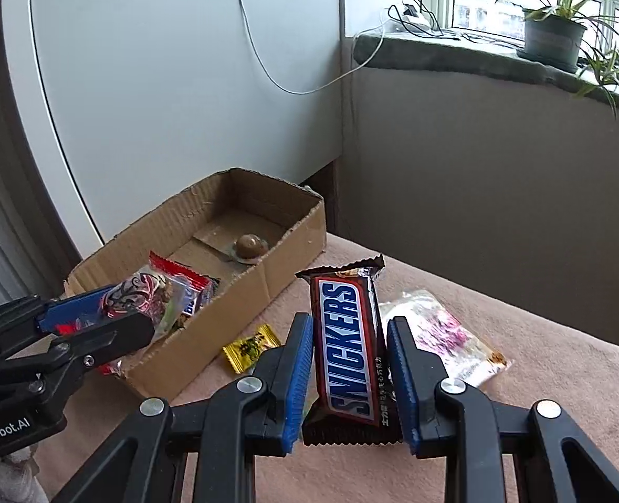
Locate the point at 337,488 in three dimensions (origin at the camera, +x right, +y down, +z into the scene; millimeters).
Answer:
(14, 167, 182)

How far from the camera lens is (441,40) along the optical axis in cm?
57.5

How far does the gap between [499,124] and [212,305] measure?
0.616m

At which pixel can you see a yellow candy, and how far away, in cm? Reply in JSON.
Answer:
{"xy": [250, 349], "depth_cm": 27.0}

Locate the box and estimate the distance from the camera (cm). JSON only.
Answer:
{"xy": [261, 278], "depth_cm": 28.2}

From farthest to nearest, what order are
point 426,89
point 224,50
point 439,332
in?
point 426,89 > point 224,50 > point 439,332

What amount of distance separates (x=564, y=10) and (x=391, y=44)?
1.296 feet

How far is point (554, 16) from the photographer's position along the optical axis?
356 mm

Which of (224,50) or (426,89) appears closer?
(224,50)

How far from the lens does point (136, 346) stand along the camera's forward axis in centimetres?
13.6

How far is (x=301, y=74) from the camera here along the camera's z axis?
0.600 metres

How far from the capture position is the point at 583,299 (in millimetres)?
591

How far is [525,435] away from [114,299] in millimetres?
182

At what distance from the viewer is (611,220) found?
45.7 centimetres

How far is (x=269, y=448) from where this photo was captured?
67 millimetres

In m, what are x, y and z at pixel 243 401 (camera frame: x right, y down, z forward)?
(-0.017, 0.038, 0.074)

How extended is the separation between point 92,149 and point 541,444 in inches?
18.84

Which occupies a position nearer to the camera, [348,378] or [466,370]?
[348,378]

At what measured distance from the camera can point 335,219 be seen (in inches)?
38.66
